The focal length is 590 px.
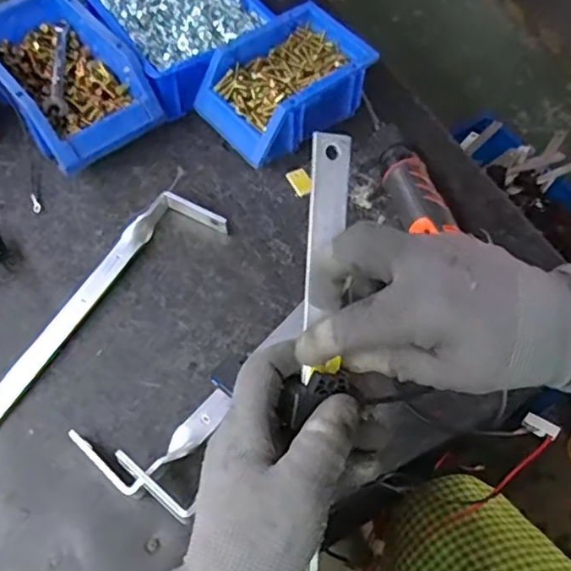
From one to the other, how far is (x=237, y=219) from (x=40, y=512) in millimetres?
293

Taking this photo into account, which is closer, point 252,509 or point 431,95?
point 252,509

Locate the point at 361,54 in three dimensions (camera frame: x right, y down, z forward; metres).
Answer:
(0.072, -0.220, 0.565)

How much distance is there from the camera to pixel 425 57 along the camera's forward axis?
1953 mm

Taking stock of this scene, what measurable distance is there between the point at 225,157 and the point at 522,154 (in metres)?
0.810

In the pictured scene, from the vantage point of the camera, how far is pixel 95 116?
0.565 m

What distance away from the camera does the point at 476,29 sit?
6.310 feet

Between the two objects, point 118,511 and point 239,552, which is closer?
point 239,552

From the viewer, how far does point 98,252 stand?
0.529 metres

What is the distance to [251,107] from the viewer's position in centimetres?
56.5

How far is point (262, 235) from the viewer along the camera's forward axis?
0.543 meters

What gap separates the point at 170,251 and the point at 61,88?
0.202 metres

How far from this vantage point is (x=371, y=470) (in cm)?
31.4

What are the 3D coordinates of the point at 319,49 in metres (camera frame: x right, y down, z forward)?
(0.034, -0.233, 0.585)

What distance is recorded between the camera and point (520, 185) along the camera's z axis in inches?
44.48

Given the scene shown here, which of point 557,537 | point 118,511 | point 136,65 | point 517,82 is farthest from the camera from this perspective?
point 517,82

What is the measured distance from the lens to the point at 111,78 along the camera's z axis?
1.942ft

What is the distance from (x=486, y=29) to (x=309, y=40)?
1.588 metres

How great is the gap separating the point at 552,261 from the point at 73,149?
456mm

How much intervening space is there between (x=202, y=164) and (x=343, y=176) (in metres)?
0.297

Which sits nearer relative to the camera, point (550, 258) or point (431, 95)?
point (550, 258)

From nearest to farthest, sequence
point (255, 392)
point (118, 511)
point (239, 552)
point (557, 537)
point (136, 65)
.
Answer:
point (239, 552), point (255, 392), point (118, 511), point (136, 65), point (557, 537)

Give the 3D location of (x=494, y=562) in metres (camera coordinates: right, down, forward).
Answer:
(0.201, 0.267, 0.556)
